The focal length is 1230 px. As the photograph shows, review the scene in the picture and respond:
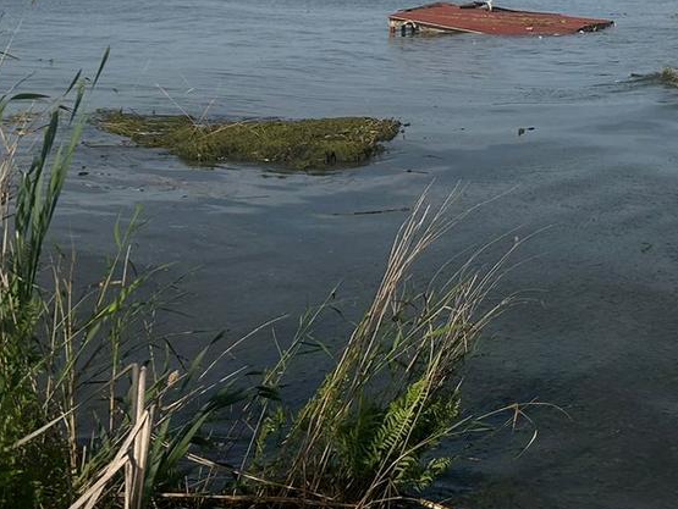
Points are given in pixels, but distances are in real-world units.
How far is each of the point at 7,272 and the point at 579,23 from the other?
4830 centimetres

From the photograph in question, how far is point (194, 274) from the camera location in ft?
44.6

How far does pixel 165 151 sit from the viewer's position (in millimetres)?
21287

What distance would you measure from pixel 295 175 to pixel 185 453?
13.3m

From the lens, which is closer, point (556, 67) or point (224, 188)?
point (224, 188)

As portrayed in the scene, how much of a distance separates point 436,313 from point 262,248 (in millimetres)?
7041

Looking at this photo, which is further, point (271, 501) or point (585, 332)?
point (585, 332)

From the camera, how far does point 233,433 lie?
873 cm

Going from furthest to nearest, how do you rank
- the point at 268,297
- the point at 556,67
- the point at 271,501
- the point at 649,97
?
1. the point at 556,67
2. the point at 649,97
3. the point at 268,297
4. the point at 271,501

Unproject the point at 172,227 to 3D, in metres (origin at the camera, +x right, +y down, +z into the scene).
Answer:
(-2.06, -0.36, 15.95)

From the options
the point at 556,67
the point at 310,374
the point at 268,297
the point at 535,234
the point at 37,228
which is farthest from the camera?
the point at 556,67

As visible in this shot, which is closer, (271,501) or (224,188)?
(271,501)

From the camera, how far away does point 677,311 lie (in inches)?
475

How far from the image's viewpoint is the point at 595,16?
68786 mm

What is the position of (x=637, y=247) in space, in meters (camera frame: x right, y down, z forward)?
(3.61, -0.07, 14.66)

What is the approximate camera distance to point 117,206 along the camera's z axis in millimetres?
17099

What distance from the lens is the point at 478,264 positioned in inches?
547

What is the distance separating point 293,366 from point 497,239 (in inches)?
207

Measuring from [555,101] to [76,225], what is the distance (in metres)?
16.1

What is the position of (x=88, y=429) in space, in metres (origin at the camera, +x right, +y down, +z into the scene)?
(-1.58, 1.10, 8.38)

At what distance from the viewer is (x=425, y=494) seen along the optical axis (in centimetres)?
812

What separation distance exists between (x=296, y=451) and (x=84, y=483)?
2312mm

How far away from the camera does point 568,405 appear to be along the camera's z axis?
968cm
